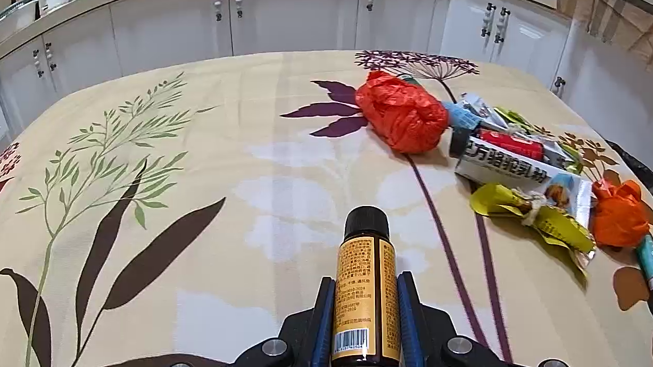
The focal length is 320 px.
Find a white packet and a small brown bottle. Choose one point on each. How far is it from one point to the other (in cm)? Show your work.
White packet: at (507, 168), depth ≈ 17.8 cm
Small brown bottle: at (364, 249), depth ≈ 11.9 cm
Offset across the image ≈ 9.4 cm
Depth offset = 17.8 - 11.9 = 5.9 cm
Total distance = √(offset across the image² + depth offset²) = √(9.4² + 5.9²) = 11.1 cm
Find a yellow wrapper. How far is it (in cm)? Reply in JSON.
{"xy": [533, 217], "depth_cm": 16.4}
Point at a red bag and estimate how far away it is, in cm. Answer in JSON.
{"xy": [403, 114], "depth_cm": 20.0}
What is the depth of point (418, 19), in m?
1.033
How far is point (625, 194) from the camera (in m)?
0.162
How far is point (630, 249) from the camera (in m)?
0.171
